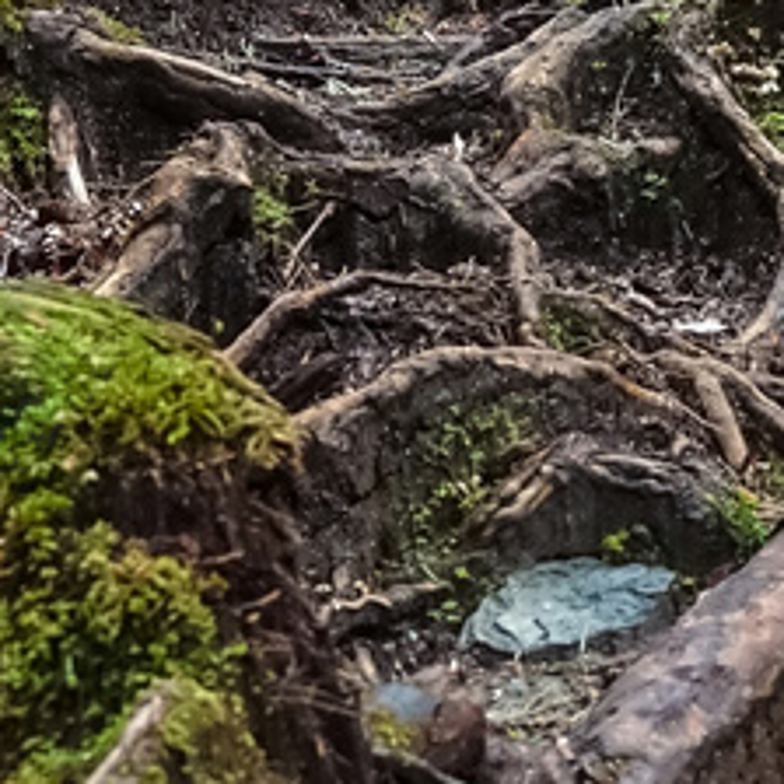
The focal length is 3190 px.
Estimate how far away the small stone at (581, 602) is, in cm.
470.3
